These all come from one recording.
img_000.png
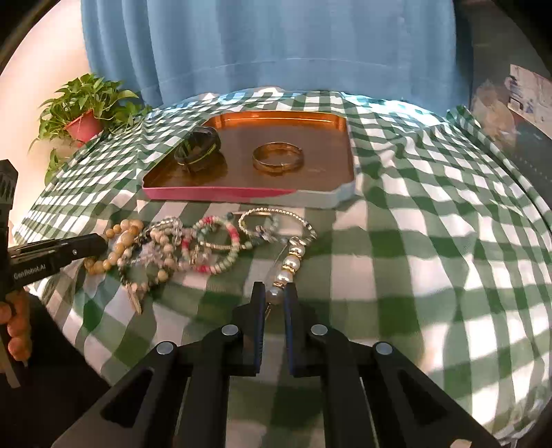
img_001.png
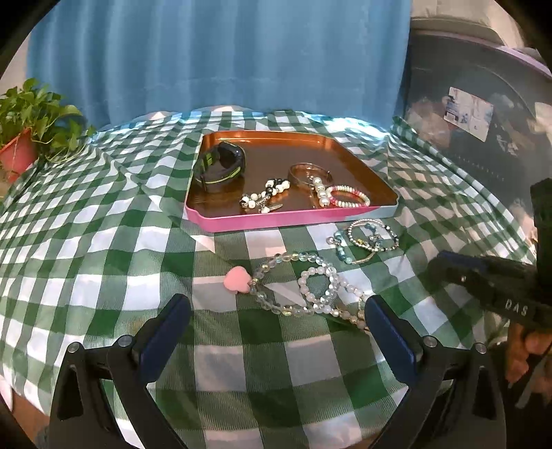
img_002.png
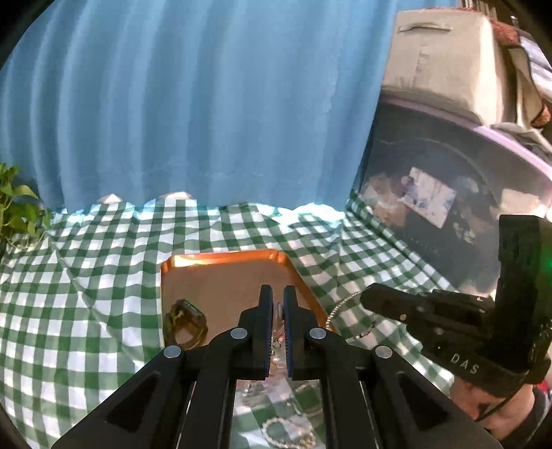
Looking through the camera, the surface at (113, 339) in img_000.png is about 110 millimeters away.
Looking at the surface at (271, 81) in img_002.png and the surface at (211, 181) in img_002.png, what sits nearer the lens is the surface at (271, 81) in img_002.png.
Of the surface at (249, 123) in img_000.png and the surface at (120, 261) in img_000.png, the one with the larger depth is the surface at (249, 123) in img_000.png.
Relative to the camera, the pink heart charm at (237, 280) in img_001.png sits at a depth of 149 millimeters.
